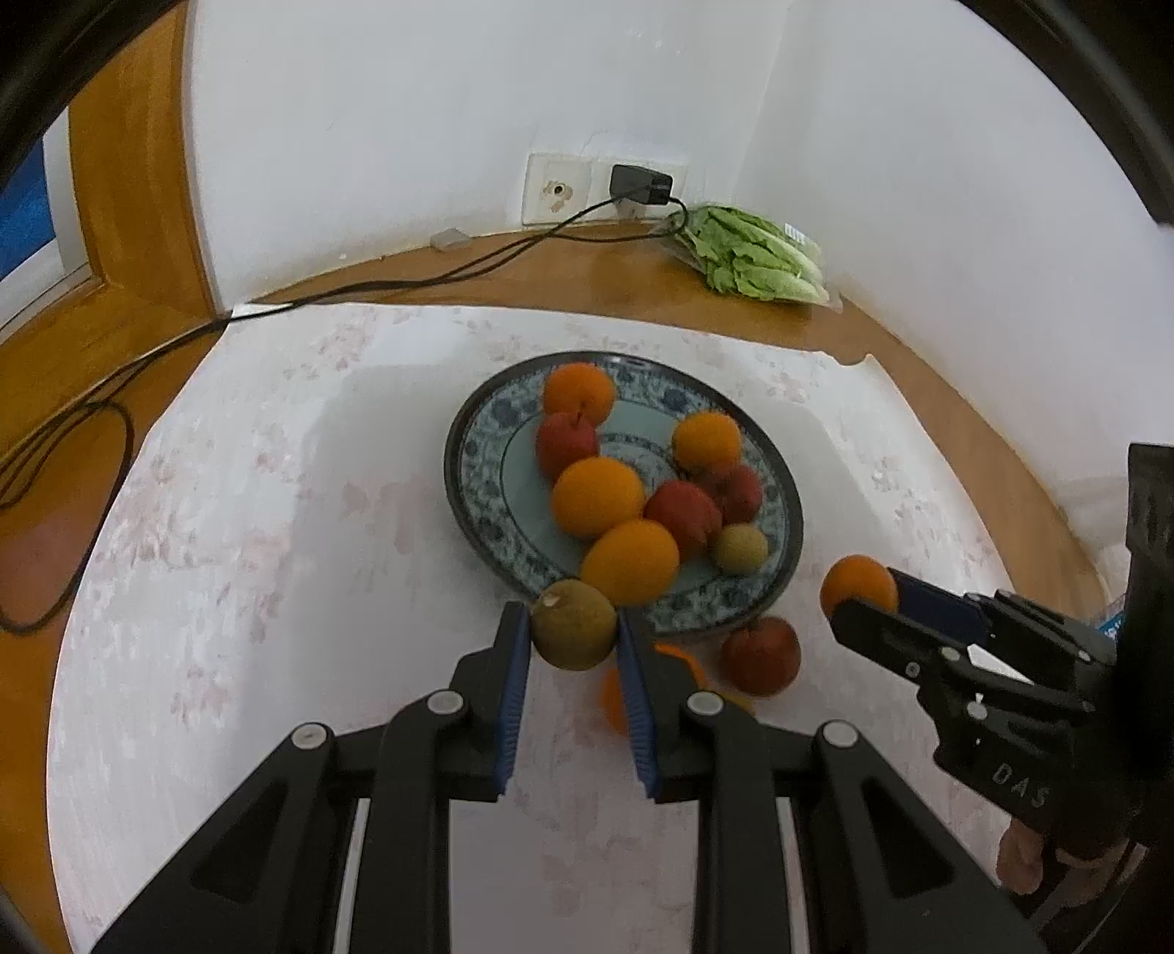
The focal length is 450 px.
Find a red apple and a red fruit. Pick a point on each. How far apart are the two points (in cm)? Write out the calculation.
Red apple: at (682, 508), depth ~ 17.7 cm
Red fruit: at (564, 439), depth ~ 19.2 cm
Offset in the image plane ~ 5.6 cm
Depth offset = 19.2 - 17.7 = 1.5 cm
Distance = sqrt(offset in the image plane**2 + depth offset**2) = sqrt(5.6**2 + 1.5**2) = 5.8 cm
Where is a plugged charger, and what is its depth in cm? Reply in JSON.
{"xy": [633, 183], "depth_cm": 42.6}
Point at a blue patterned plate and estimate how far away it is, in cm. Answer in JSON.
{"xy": [499, 492], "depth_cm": 19.9}
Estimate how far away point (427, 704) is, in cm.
7.6
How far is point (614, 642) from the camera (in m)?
0.117
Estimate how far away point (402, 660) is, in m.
0.151
